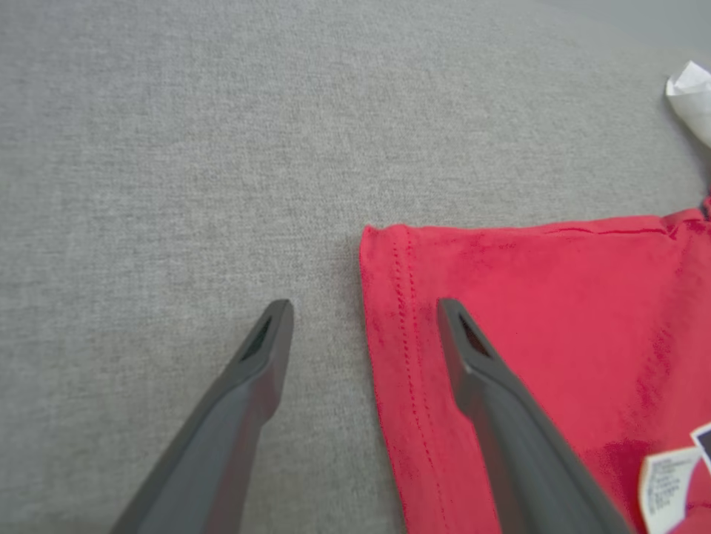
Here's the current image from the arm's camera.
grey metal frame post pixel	not in frame
